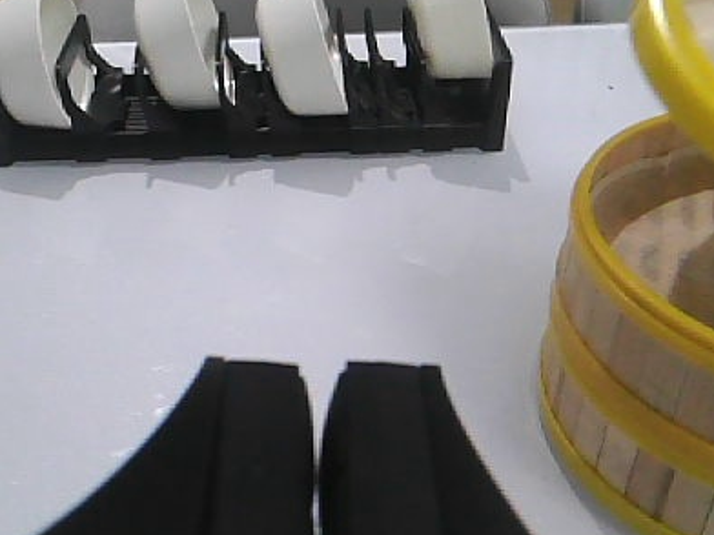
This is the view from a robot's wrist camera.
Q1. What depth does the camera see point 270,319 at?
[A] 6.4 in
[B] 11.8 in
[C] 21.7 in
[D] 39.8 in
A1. C

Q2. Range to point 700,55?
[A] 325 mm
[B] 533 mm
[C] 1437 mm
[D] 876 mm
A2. A

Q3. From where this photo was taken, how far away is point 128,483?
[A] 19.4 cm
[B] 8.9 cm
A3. B

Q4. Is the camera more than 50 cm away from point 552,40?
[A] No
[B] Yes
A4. B

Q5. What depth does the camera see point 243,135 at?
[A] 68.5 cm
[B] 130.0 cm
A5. A

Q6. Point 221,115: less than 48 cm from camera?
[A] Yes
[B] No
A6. B

